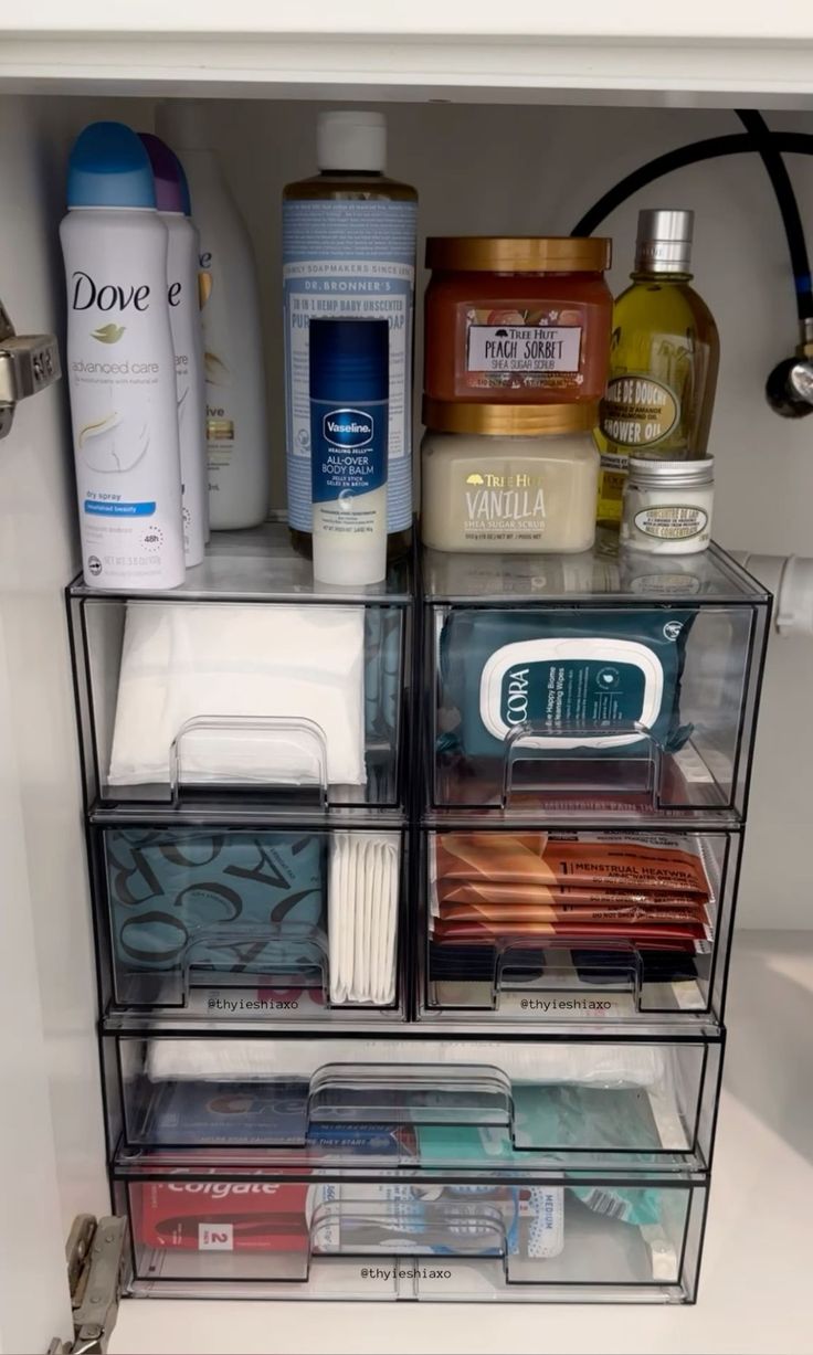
- In three-dimensional space, how far apart are the teal patterned package at (215, 899) and the dr. bronner's soap bottle at (347, 285)? Answer in a sentence.
- The actual distance between the teal patterned package at (215, 899) and the dr. bronner's soap bottle at (347, 285) is close to 31.5 cm.
- How much distance lies between the spot at (784, 325) and the gold jar lid at (519, 254), point to point? Answer in a sentence.
- The segment joining the spot at (784, 325) and the gold jar lid at (519, 254) has a length of 25.0 cm.
- Estimate depth: the colgate toothpaste box. Answer in a sentence.
- Looking through the camera, the colgate toothpaste box is about 95.2 cm away.
